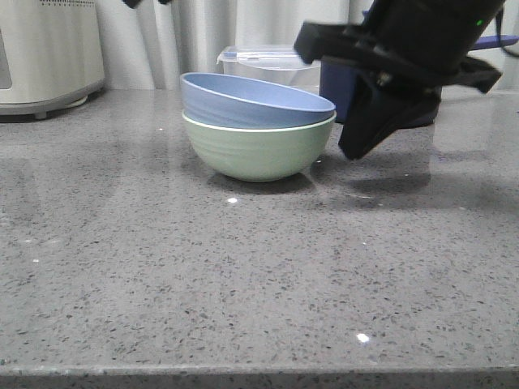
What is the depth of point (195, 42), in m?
0.763
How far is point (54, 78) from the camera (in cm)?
52.7
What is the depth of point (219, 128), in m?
0.297
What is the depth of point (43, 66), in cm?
50.7
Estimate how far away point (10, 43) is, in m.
0.477
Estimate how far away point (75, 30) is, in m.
0.577
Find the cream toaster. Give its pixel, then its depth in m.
(51, 58), 0.517 m
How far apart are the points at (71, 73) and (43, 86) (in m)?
0.066
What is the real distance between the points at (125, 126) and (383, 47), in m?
0.619
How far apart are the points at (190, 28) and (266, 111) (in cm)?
57.2
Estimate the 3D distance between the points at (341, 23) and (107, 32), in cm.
41.6
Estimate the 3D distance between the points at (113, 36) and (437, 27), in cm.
62.7
